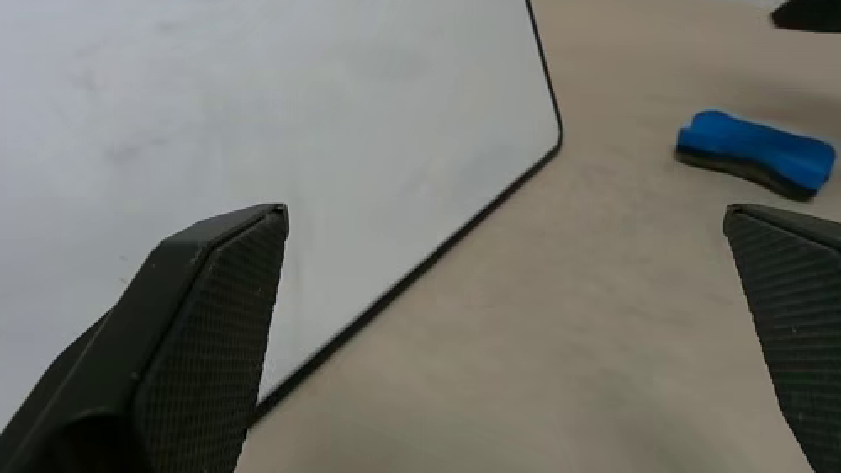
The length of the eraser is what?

It's about 7.1 centimetres long.

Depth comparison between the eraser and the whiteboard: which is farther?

The eraser is farther.

